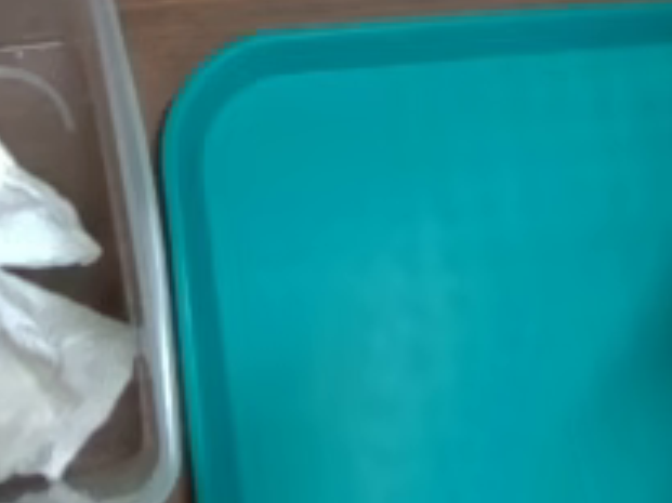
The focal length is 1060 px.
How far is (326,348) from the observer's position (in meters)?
0.400

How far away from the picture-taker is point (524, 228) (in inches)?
16.45

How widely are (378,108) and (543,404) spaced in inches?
5.21

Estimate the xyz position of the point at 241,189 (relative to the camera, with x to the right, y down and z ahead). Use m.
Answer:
(-0.035, -0.023, 0.404)

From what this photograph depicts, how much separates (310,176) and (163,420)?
13.5cm

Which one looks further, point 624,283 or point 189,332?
point 624,283

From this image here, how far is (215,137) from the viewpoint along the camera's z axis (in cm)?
40.5

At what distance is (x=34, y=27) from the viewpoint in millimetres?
387

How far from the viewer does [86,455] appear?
14.70 inches

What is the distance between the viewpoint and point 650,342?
41.7cm

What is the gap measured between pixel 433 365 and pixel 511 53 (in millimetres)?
130

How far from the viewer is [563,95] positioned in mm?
428

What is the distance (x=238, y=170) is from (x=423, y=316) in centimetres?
9.0

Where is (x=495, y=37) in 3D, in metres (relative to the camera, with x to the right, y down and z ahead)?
(0.064, -0.086, 0.420)

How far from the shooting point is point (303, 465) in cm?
39.2

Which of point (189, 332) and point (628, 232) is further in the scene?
point (628, 232)

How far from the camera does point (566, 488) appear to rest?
404mm

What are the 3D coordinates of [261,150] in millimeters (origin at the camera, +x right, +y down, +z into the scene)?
(-28, -39, 407)

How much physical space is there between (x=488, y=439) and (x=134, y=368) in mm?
136

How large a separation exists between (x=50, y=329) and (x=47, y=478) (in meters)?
0.052
